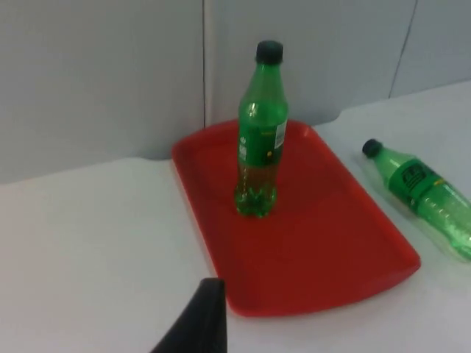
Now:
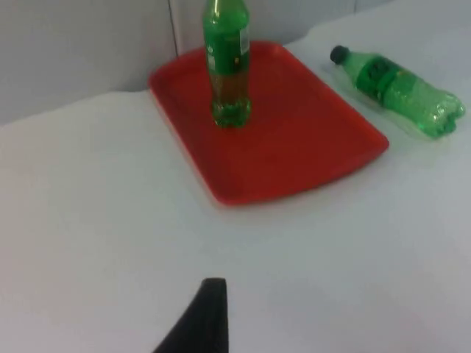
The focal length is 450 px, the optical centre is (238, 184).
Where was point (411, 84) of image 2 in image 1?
[449, 197]
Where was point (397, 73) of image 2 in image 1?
[435, 183]
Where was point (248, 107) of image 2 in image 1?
[273, 196]
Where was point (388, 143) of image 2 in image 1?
[420, 261]
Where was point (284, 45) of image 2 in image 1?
[314, 126]
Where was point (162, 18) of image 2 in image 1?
[195, 91]
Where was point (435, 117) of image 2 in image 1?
[470, 238]
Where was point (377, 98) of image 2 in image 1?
[410, 205]
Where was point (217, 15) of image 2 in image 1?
[255, 109]
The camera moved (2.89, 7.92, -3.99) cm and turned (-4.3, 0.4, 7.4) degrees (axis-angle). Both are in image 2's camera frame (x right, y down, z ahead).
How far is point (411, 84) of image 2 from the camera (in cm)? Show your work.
Same point in image 1: (449, 197)
Lens distortion: small
Corrected for the turn = (449, 197) rotated by (4.3, -0.4, -7.4) degrees = (444, 136)
Shift in y = 136 - 84 = 52 px
Pixels from centre = 136 - 184 = -48 px
Depth = (focal length * move down - pixels from centre * move ahead) / shift = (450 * 7.92 - (-48) * (-3.99)) / 52 = (3564 - 191.52) / 52 = 3372.48 / 52 = 64.9 cm
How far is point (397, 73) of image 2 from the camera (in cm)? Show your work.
Same point in image 1: (435, 183)
Lens distortion: small
Corrected for the turn = (435, 183) rotated by (4.3, -0.4, -7.4) degrees = (428, 124)
Shift in y = 124 - 73 = 51 px
Pixels from centre = 124 - 184 = -60 px
Depth = (focal length * move down - pixels from centre * move ahead) / shift = (450 * 7.92 - (-60) * (-3.99)) / 51 = (3564 - 239.4) / 51 = 3324.6 / 51 = 65.2 cm
